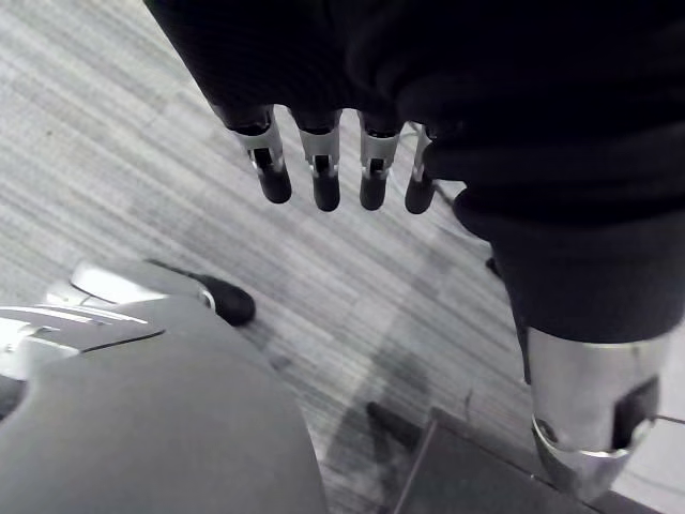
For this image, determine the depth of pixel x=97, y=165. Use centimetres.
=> 52.2 cm.
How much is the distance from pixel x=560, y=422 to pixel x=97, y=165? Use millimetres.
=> About 671 mm apart.
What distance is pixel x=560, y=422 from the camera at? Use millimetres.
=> About 108 mm from the camera.
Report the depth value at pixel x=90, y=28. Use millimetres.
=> About 538 mm from the camera.
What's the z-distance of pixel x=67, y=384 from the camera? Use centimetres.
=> 10.7 cm, roughly.
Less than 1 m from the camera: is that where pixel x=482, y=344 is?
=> yes
